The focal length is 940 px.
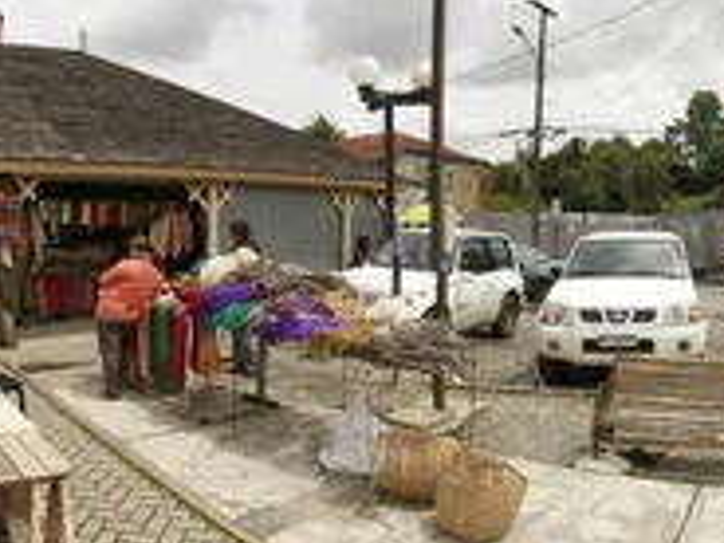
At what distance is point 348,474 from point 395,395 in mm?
2422

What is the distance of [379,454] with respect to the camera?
6.29 meters

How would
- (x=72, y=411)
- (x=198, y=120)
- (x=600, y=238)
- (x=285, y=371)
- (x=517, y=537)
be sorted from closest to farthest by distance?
(x=517, y=537)
(x=72, y=411)
(x=285, y=371)
(x=600, y=238)
(x=198, y=120)

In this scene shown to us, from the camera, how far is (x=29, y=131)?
47.0 feet

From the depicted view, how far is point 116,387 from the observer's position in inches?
354

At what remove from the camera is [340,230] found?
1828cm

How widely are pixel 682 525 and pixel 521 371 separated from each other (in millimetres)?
5848

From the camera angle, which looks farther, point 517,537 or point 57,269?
point 57,269

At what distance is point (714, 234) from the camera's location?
1488 inches

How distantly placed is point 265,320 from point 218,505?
6.14ft

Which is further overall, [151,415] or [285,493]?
[151,415]

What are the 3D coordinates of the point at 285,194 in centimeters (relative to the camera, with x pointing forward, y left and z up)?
(1692, 148, 139)

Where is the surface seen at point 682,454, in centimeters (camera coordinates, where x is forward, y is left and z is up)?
(754, -236, -138)

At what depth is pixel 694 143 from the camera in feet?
235

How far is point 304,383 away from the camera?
10.0 metres

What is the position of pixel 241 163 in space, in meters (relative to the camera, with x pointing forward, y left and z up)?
(15.93, 2.14, 1.85)

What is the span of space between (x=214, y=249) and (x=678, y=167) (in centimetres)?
5531

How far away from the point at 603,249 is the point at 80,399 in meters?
6.81

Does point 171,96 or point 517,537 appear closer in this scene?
point 517,537

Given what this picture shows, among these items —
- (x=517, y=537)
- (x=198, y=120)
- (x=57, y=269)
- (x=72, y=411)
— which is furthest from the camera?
(x=198, y=120)

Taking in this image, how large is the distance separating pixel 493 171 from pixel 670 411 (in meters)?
62.1

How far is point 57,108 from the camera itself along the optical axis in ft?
52.9

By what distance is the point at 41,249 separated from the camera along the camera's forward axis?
1447cm
